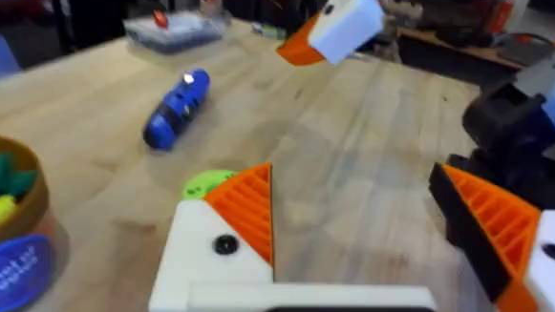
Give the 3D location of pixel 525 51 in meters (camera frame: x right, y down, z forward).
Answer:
(1.125, -0.476, 1.606)

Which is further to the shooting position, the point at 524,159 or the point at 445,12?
the point at 445,12

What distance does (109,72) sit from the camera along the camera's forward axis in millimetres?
629

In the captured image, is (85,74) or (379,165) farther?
(85,74)

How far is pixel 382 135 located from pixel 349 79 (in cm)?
22.1

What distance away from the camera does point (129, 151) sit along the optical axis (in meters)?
0.457

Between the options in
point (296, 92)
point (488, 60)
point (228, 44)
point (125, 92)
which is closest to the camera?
point (125, 92)

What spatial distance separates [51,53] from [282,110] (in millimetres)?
2680

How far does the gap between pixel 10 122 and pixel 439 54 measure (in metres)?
1.687

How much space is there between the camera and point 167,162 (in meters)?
0.450

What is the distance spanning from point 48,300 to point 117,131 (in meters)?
0.259

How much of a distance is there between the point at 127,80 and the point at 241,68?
0.230 meters

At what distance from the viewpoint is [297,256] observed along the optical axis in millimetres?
359

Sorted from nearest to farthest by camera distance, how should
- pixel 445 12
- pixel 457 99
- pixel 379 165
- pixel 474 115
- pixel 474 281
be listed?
1. pixel 474 281
2. pixel 474 115
3. pixel 379 165
4. pixel 457 99
5. pixel 445 12

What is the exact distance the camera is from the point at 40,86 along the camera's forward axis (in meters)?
0.557

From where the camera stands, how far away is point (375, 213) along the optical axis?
0.430 m

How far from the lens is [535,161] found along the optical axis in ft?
1.275

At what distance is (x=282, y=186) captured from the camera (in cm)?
44.5

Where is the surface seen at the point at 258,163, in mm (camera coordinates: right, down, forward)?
(-26, 11, 477)

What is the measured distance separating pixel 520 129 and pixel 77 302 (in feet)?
1.493

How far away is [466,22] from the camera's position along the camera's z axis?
1777 mm

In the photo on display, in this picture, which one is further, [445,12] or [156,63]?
[445,12]

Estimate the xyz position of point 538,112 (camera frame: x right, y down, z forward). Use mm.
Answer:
(265, -45, 359)
